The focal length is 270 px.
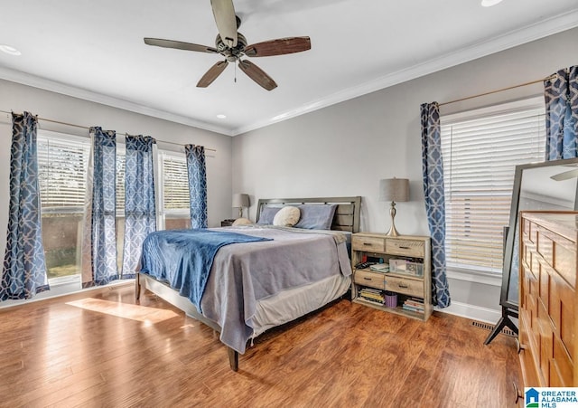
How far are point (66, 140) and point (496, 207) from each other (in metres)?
5.22

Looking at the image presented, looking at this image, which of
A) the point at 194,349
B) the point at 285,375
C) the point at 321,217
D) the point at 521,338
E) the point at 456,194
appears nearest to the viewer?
the point at 521,338

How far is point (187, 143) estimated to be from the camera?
4.91 m

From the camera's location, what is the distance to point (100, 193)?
3.73m

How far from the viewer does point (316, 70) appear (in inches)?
124

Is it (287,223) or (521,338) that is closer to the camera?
(521,338)

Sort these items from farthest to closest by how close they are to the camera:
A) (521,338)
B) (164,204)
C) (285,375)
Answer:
(164,204), (285,375), (521,338)

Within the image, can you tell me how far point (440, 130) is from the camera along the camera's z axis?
2.87m

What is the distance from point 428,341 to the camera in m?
2.31

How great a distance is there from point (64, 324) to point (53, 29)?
9.19 feet

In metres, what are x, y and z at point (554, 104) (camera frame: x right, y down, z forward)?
(2.20, -0.83, 2.20)

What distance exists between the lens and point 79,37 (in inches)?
98.4

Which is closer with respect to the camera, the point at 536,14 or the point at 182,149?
the point at 536,14

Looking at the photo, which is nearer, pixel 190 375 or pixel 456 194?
pixel 190 375

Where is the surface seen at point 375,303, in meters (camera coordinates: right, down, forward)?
(1.00, 1.15, 3.06)

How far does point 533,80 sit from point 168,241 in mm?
3858

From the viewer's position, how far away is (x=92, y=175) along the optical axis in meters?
3.68

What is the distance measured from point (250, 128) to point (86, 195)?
292cm

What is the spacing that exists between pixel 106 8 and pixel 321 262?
2.96 m

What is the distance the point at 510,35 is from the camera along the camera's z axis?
2473 millimetres

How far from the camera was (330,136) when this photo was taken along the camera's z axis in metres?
3.96

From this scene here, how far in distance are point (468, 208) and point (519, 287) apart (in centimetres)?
131

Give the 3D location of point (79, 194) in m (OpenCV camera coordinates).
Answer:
(-2.93, -0.13, 3.70)
